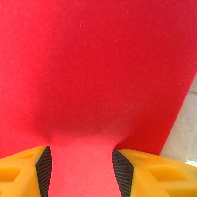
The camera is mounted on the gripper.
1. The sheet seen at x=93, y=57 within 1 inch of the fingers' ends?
No.
